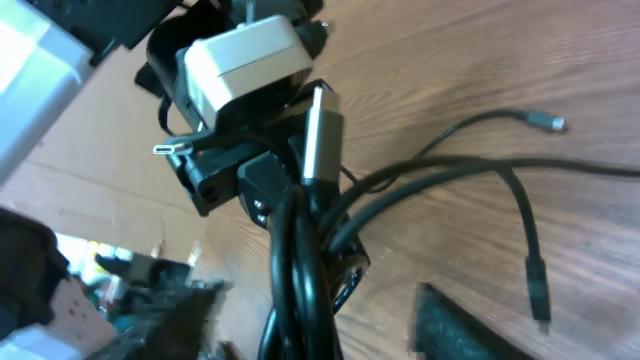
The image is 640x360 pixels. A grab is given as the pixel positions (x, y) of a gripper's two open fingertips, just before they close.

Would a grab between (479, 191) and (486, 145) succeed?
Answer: Yes

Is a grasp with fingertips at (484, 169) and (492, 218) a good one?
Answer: No

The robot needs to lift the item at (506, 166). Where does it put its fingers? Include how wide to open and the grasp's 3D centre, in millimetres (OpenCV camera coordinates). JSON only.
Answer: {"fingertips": [[481, 186], [486, 150]], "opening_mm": 35, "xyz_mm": [152, -9, 296]}

